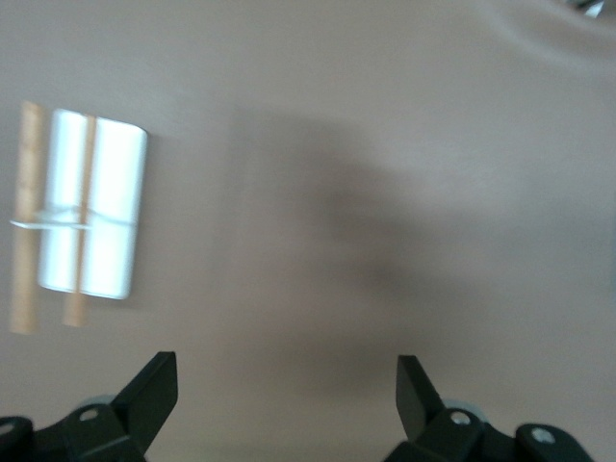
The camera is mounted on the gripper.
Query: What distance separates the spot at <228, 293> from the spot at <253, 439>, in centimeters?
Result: 25.4 centimeters
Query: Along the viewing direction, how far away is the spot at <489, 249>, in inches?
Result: 23.3 inches
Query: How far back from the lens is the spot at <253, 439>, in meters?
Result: 0.602 meters
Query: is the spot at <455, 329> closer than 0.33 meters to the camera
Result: no
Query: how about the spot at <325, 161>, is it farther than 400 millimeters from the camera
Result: yes
